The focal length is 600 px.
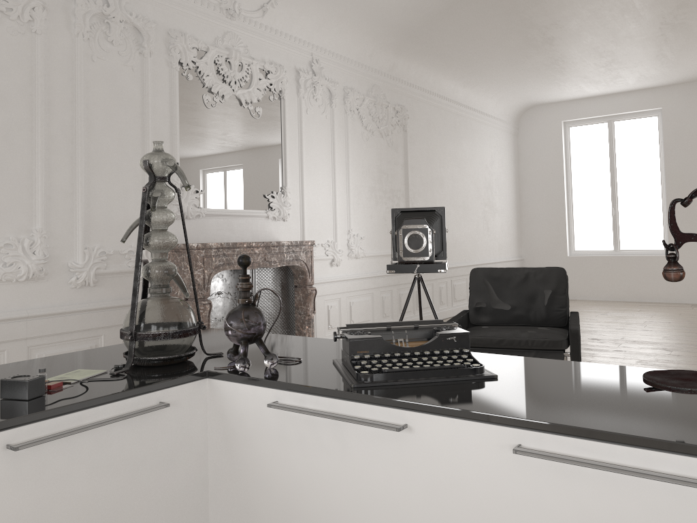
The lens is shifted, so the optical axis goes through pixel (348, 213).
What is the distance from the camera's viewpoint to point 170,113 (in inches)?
204

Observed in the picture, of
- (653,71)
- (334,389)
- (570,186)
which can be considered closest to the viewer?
(334,389)

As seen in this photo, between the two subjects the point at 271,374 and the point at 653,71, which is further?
the point at 653,71

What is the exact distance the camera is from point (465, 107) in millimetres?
10139

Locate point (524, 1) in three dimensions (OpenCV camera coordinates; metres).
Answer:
(1.95, -2.34, 6.65)

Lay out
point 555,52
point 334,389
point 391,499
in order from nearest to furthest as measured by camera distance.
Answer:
1. point 391,499
2. point 334,389
3. point 555,52

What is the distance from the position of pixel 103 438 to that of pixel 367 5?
6009 millimetres

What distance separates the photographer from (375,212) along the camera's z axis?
7.76 metres

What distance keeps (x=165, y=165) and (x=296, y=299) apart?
4.27 m

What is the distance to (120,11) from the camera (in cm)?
475

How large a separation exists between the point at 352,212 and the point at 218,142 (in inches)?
87.9

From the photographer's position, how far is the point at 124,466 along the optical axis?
1416 millimetres

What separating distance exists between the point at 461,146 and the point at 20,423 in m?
9.25

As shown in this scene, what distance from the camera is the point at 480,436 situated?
118cm

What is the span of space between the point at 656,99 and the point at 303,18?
24.0 ft

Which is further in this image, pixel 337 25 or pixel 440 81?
pixel 440 81

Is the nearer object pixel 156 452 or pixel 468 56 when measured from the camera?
pixel 156 452

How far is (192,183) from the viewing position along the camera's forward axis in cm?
535

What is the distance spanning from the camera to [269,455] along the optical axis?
149cm

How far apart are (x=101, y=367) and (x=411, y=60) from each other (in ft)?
24.1

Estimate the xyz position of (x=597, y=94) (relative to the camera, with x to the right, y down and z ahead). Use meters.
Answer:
(4.63, -2.20, 11.19)

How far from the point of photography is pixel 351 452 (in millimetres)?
1351

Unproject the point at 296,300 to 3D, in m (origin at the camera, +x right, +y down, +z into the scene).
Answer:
(-0.51, 0.86, 5.92)
